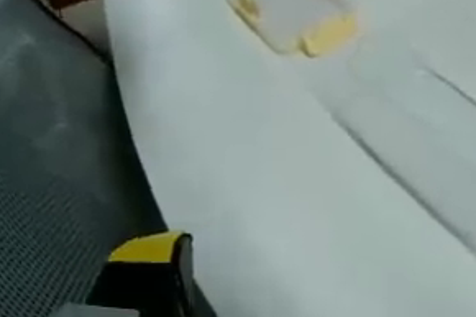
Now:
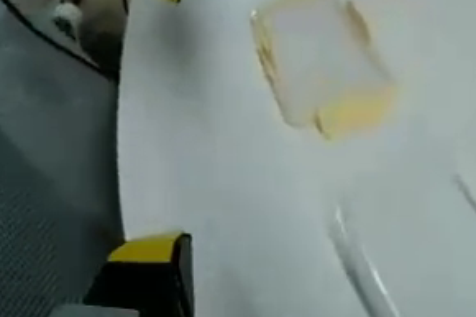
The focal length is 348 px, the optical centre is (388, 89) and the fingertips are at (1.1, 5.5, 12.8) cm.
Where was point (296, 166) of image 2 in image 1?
[292, 79]
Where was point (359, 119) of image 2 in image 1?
[336, 38]
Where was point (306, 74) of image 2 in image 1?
[284, 17]
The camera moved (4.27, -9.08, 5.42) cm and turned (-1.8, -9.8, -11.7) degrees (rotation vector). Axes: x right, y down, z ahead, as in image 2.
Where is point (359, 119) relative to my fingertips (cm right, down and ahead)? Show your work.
Same point in image 1: (336, 38)
Lens distortion: small
With the camera's turn undone = (336, 38) rotated by (1.8, 9.8, 11.7) degrees = (408, 24)
Parallax in y = 24 − 119 = -95 px
Pixels from centre = 24 − 89 = -65 px
Depth = (focal length × move down − pixels from centre × move ahead) / parallax = (348 × (-9.08) − (-65) × 5.42) / (-95) = (-3159.84 − (-352.3)) / (-95) = -2807.54 / (-95) = 29.6 cm
Right of the camera = (x − centre x) × depth / focal length = (359 − 388) × 29.6 / 348 = -2.5 cm
Down from the camera = (y − centre y) × depth / focal length = (119 − 89) × 29.6 / 348 = 2.6 cm
From the fingertips = (right, down, depth) − fingertips = (-2.5, 2.6, 29.6) − (1.1, 5.5, 12.8) = (-3.6, -2.9, 16.8) cm
If I closed now, would that point be between the fingertips? no
